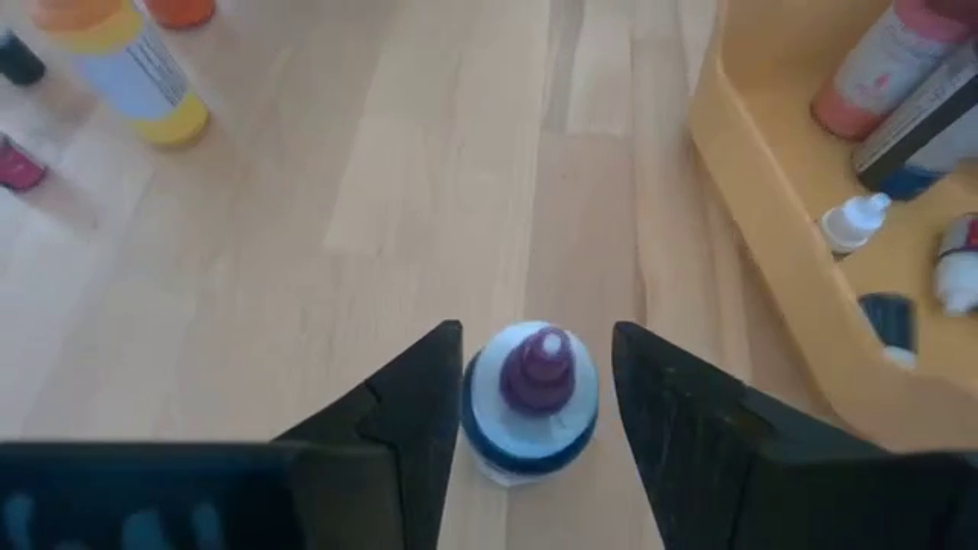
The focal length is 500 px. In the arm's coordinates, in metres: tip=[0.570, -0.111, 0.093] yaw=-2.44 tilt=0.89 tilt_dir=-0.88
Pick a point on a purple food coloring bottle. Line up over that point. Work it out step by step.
Purple food coloring bottle: pixel (529, 401)
Where the gripper would land: (536, 356)
Gap right in the picture ≈ -0.001 m
Gap up in the picture ≈ -0.007 m
Picture right, in the arm's axes = (cos(yaw), sin(yaw)) = (cos(-2.44), sin(-2.44)) = (-0.764, -0.645)
Picture up, in the arm's axes = (-sin(yaw), cos(yaw)) = (0.645, -0.764)
Move = gap right · picture right + gap up · picture up = -0.001 · (-0.764, -0.645) + (-0.007) · (0.645, -0.764) = (-0.004, 0.006) m
Target = tip + move = (0.570, -0.111) + (-0.004, 0.006) = (0.566, -0.105) m
Distance to move = √((-0.004)² + 0.006²) = 0.007 m
Lined up to begin with (within 0.02 m)? 0.007 < 0.02, so yes
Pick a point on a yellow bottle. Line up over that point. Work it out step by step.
Yellow bottle: pixel (132, 69)
Where the gripper would land: (536, 356)
Gap right in the picture ≈ -0.156 m
Gap up in the picture ≈ 0.133 m
Picture right, in the arm's axes = (cos(yaw), sin(yaw)) = (cos(-2.44), sin(-2.44)) = (-0.764, -0.645)
Picture up, in the arm's axes = (-sin(yaw), cos(yaw)) = (0.645, -0.764)
Move = gap right · picture right + gap up · picture up = -0.156 · (-0.764, -0.645) + 0.133 · (0.645, -0.764) = (0.205, -0.001) m
Target = tip + move = (0.570, -0.111) + (0.205, -0.001) = (0.775, -0.112) m
Distance to move = √(0.205² + (-0.001)²) = 0.205 m
Lined up to begin with (within 0.02 m)? 0.205 ≥ 0.02, so no
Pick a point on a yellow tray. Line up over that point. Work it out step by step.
Yellow tray: pixel (764, 168)
Where the gripper would land: (536, 356)
Gap right in the picture ≈ 0.091 m
Gap up in the picture ≈ 0.086 m
Picture right, in the arm's axes = (cos(yaw), sin(yaw)) = (cos(-2.44), sin(-2.44)) = (-0.764, -0.645)
Picture up, in the arm's axes = (-sin(yaw), cos(yaw)) = (0.645, -0.764)
Move = gap right · picture right + gap up · picture up = 0.091 · (-0.764, -0.645) + 0.086 · (0.645, -0.764) = (-0.014, -0.124) m
Target = tip + move = (0.570, -0.111) + (-0.014, -0.124) = (0.556, -0.235) m
Distance to move = √((-0.014)² + (-0.124)²) = 0.125 m
Lined up to begin with (within 0.02 m)? 0.125 ≥ 0.02, so no
